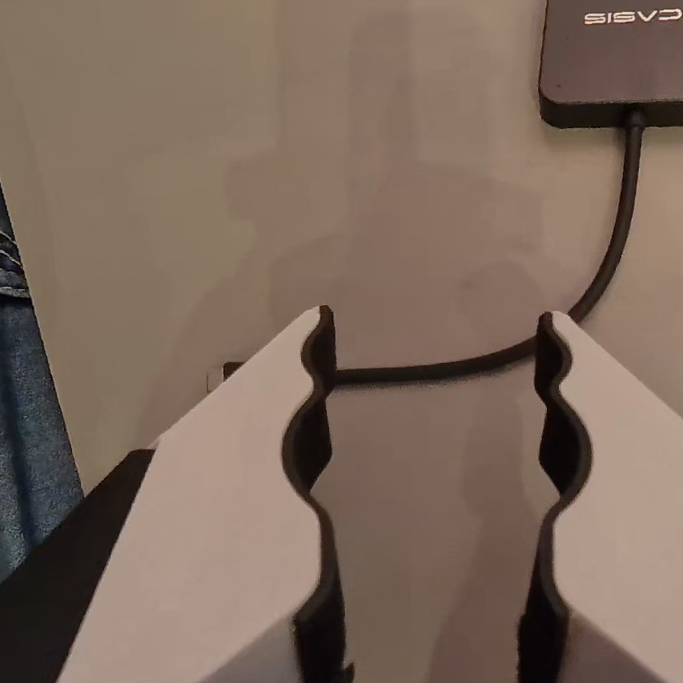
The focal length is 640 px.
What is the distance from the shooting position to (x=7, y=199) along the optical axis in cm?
28.3

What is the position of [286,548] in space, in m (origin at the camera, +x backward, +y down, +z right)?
(-0.077, 0.025, -0.006)

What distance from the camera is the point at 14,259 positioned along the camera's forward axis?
291mm

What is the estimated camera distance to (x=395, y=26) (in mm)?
241

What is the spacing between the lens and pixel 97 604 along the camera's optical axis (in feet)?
0.241

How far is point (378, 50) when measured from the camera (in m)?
0.241

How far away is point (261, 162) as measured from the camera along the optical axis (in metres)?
0.246

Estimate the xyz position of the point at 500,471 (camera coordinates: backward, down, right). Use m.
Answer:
(-0.184, 0.039, 0.048)

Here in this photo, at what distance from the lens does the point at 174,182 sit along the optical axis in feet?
0.843

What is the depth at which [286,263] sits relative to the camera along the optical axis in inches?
9.06

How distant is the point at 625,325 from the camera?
7.17 inches

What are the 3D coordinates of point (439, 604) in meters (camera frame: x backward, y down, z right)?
(-0.180, 0.077, 0.029)
